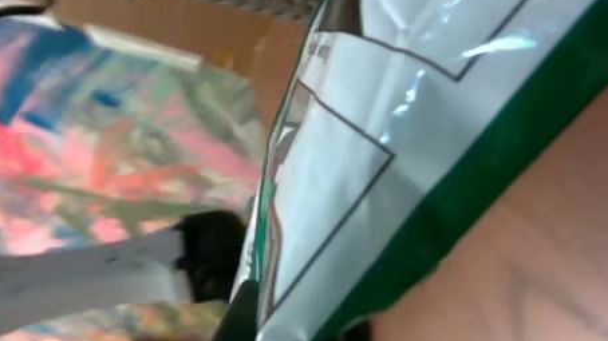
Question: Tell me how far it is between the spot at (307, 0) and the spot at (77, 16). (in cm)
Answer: 55.3 cm

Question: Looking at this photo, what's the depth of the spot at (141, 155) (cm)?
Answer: 104.2 cm

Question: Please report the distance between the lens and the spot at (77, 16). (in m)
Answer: 0.777 m

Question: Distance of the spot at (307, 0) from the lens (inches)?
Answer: 17.6 in

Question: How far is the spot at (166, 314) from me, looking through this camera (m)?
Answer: 1.612 m

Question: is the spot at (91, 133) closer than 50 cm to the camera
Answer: no

